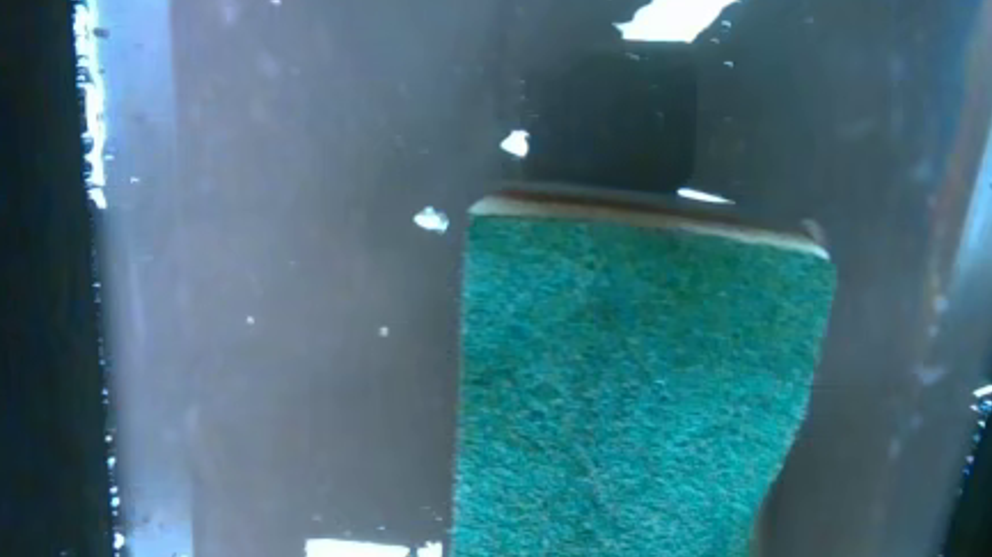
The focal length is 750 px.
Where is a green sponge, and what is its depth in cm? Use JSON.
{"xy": [647, 315], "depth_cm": 11.1}
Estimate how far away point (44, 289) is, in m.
0.129
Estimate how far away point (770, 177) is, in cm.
13.2
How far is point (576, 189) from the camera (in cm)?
13.4
